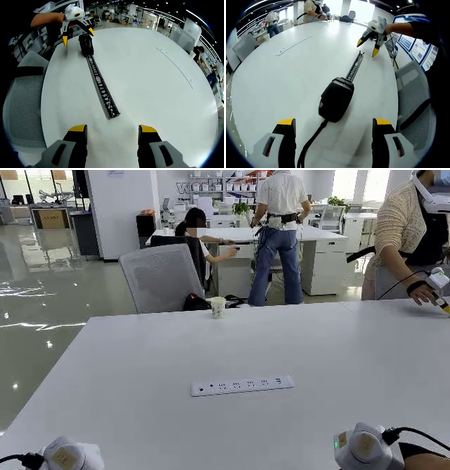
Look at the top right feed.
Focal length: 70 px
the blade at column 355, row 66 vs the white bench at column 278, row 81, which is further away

blade

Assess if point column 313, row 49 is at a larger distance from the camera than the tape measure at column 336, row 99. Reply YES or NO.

YES

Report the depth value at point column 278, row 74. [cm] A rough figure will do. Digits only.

22

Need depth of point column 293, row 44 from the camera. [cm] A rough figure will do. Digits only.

35

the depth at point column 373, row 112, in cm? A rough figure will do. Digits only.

19

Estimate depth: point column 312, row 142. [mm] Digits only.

124

